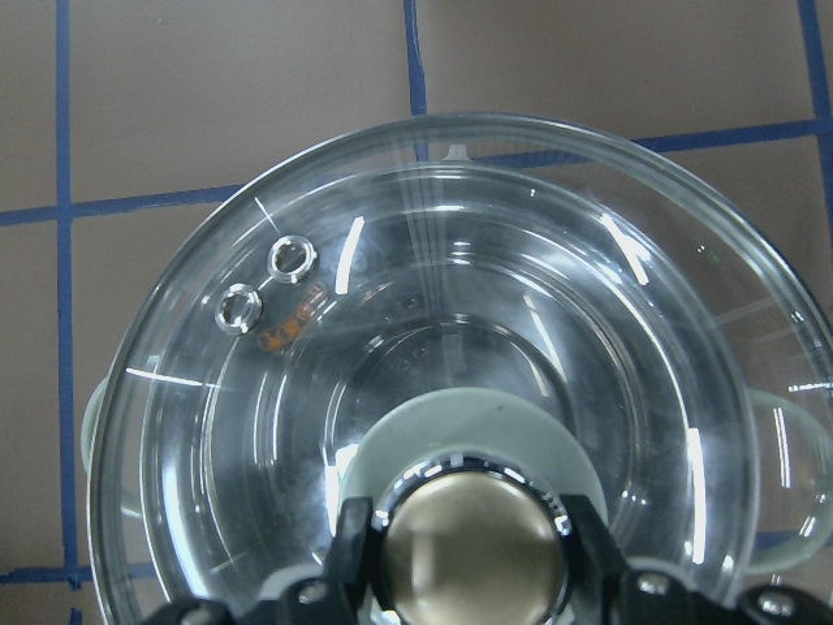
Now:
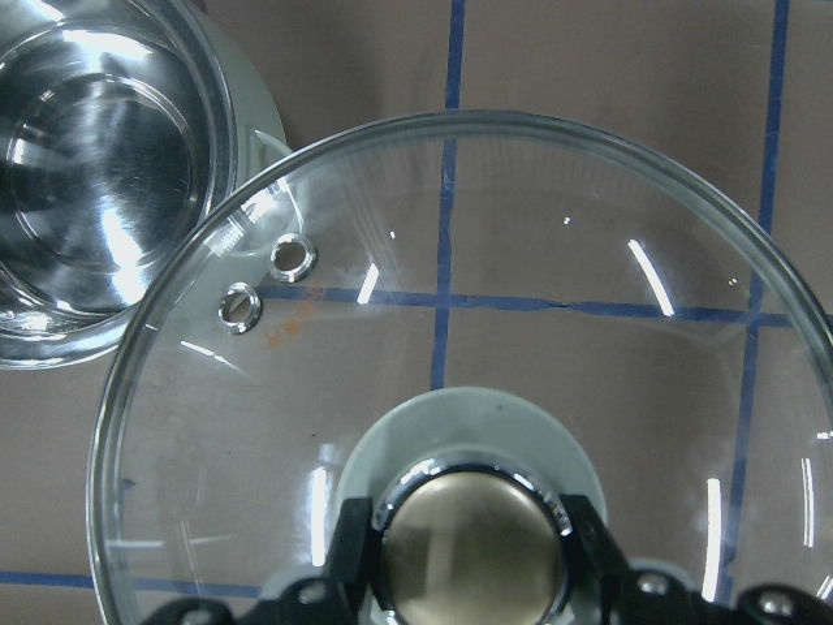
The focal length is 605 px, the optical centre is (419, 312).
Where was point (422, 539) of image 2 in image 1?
moved
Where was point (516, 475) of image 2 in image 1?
moved
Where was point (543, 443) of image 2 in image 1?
moved
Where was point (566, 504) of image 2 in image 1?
on the gripper
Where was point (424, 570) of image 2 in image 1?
moved
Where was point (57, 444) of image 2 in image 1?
out of view
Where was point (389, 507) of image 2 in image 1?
moved
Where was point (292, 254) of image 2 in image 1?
moved
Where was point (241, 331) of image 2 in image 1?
moved
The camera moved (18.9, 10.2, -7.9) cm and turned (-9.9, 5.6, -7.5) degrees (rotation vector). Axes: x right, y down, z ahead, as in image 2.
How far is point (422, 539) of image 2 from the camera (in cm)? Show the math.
Match in image 1: it moved, so can't triangulate
Estimated depth ≈ 12.7 cm
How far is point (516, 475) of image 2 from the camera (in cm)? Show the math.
Match in image 1: it moved, so can't triangulate
Estimated depth ≈ 13.1 cm
